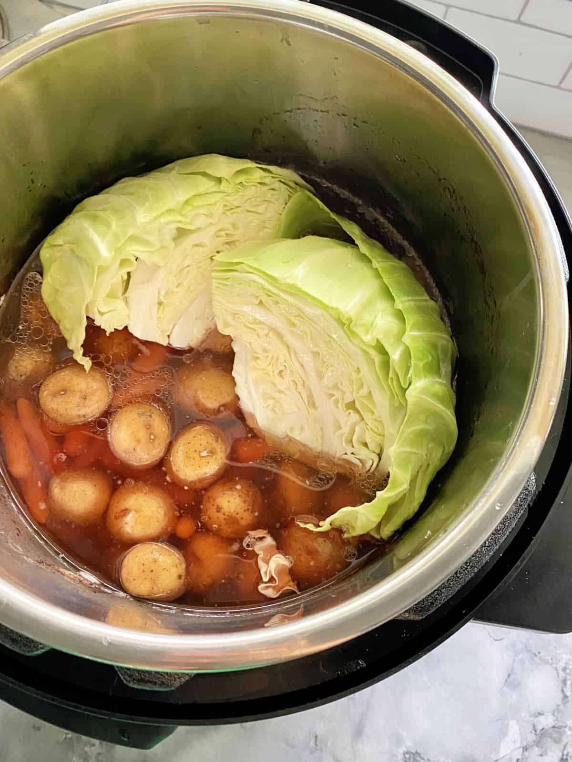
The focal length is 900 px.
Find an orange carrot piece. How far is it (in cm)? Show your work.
Location: (34, 430)
Opposite edges: (21, 397), (47, 465)
Size in the image = √((47 − 21)² + (465 − 397)²) = 73 px
Real size ≈ 3.8 cm
Depth = focal length × real size / size in the image = 900 × 3.8 / 73 = 46.8 cm
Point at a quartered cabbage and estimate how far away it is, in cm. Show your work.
Location: (340, 356)
Opposite edges: (276, 228), (419, 502)
Size in the image = √((419 − 276)² + (502 − 228)²) = 309 px
Real size ≈ 15.2 cm
Depth = focal length × real size / size in the image = 900 × 15.2 / 309 = 44.3 cm
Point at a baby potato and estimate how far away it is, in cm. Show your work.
Location: (75, 395)
Opposite edges: (40, 403), (110, 386)
Size in the image = √((110 − 40)² + (403 − 386)²) = 72 px
Real size ≈ 3.7 cm
Depth = focal length × real size / size in the image = 900 × 3.7 / 72 = 46.2 cm
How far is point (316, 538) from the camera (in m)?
0.440
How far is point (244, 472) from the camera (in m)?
0.463
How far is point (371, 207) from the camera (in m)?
0.503
